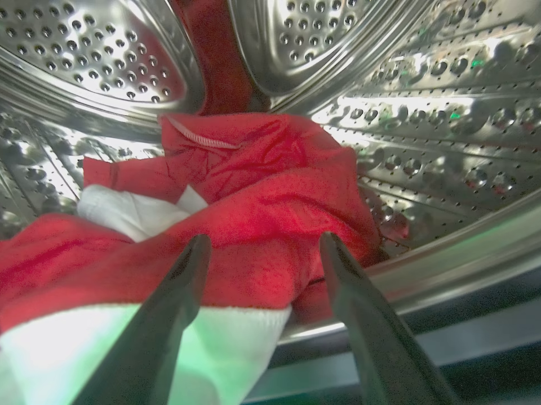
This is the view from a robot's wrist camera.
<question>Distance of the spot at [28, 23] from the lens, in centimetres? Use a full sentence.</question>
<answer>The distance between the camera and the spot at [28, 23] comes out to 26 centimeters.</answer>
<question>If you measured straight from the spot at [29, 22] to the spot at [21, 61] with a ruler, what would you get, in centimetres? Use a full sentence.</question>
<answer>As the crow flies, the spot at [29, 22] to the spot at [21, 61] is 4 centimeters.</answer>
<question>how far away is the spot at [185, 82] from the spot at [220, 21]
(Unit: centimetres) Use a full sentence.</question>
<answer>The 3D distance between the spot at [220, 21] and the spot at [185, 82] comes to 8 centimeters.</answer>
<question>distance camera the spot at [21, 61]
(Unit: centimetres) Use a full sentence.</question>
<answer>The depth of the spot at [21, 61] is 28 centimeters.</answer>
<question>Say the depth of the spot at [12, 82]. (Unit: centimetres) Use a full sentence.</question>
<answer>The spot at [12, 82] appears at a camera distance of 28 centimeters.</answer>
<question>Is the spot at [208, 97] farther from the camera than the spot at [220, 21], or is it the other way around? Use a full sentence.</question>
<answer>Between the spot at [208, 97] and the spot at [220, 21], the one lying at greater depth is the spot at [208, 97].</answer>
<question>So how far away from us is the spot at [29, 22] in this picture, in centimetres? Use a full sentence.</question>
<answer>From the viewpoint of this photo, the spot at [29, 22] is 26 centimeters away.</answer>
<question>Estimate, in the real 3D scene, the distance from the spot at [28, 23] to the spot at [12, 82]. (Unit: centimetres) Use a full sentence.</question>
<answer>The spot at [28, 23] and the spot at [12, 82] are 6 centimeters apart.</answer>
